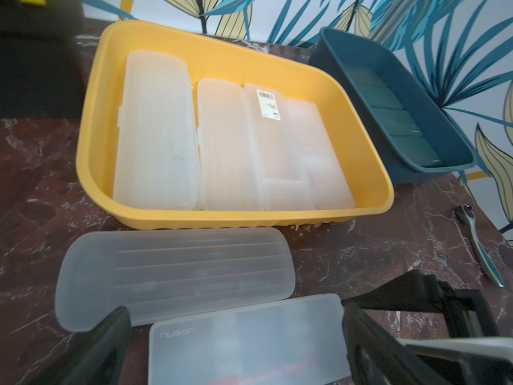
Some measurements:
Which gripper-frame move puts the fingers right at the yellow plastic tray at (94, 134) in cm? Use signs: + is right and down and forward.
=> (-12.1, -4.6, 12.3)
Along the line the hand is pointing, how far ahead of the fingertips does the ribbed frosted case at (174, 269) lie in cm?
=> 9.0
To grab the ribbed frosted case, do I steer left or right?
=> left
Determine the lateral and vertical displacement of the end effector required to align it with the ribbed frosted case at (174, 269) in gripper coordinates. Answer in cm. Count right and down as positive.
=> (-5.9, 6.8)
